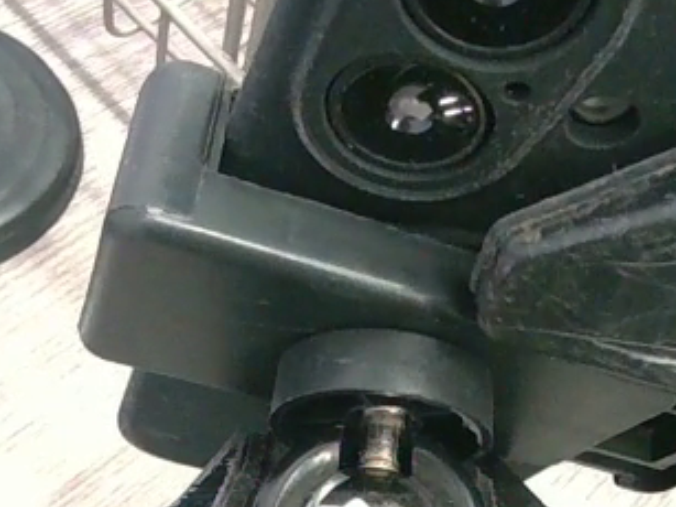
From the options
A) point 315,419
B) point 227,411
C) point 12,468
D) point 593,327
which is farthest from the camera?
point 12,468

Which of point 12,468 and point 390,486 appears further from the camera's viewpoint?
point 12,468

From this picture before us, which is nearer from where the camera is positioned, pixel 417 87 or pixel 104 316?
pixel 417 87

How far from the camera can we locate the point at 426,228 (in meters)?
0.106

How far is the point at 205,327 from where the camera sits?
11.1cm

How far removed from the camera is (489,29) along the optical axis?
8.2 cm

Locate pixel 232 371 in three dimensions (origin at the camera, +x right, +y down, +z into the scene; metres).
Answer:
(-0.014, 0.016, 0.119)

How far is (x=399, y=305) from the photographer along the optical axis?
0.103 m

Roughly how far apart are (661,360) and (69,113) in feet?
0.927

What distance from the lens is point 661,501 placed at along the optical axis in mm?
302

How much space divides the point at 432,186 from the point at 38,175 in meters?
0.241

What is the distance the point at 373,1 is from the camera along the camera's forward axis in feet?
0.270

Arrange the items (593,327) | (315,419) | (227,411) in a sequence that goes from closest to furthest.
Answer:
1. (593,327)
2. (315,419)
3. (227,411)

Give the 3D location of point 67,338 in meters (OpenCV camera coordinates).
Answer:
(-0.090, 0.029, 0.292)

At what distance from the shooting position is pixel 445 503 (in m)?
0.102

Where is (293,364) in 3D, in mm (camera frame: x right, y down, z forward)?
(-6, 14, 109)

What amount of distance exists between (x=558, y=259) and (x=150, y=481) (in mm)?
215

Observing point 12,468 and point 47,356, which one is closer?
point 12,468

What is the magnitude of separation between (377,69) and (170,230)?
0.094 ft

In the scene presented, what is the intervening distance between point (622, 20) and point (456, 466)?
55mm

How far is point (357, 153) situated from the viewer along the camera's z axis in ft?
0.317

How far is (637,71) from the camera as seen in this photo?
0.261ft
